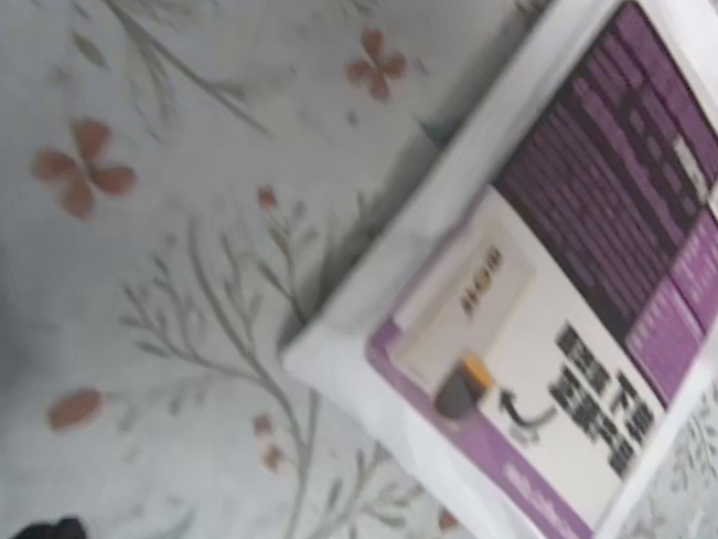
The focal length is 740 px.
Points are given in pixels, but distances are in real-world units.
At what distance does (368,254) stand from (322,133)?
2.4 cm

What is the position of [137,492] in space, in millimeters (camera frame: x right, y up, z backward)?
(-36, -33, -136)

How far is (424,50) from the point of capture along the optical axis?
0.145 metres

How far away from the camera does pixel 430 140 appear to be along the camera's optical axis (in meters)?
0.150

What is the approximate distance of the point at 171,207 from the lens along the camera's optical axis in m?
0.129

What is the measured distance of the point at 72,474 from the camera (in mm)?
131

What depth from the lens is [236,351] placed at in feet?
0.457

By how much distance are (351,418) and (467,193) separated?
0.047 m

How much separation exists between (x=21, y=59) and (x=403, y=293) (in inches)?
2.91

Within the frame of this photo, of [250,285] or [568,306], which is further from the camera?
[568,306]

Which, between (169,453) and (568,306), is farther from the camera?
(568,306)

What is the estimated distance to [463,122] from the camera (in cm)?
15.2

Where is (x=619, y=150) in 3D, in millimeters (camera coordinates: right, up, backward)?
(58, 25, -158)

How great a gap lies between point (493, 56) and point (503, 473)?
0.267 feet

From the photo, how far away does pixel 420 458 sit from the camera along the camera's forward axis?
15.3 centimetres

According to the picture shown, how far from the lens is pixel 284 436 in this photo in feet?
0.482

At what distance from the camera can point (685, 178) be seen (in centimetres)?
17.0

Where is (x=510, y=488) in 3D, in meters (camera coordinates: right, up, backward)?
(0.033, -0.041, -0.162)

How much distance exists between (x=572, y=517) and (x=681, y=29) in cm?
10.8

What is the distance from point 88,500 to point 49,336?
2.7 centimetres
